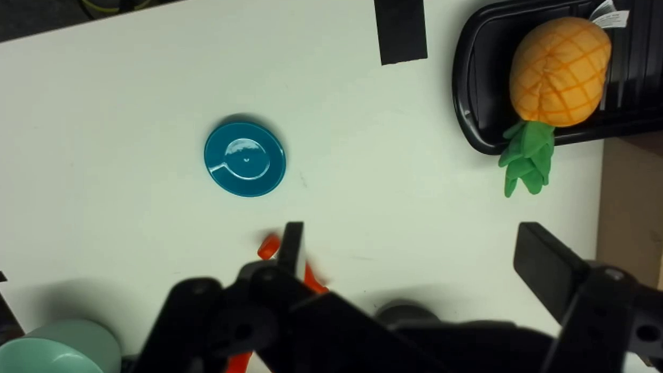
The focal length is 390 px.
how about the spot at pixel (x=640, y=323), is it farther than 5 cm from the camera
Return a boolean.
True
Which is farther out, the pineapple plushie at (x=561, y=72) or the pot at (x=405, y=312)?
The pot, it's more distant.
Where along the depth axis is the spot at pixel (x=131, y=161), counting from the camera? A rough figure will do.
49 cm, roughly.
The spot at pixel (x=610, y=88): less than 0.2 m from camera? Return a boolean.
False
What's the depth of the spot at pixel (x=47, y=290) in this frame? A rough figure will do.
Close to 58 cm.
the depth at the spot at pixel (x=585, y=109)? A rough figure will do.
Somewhere near 37 cm.
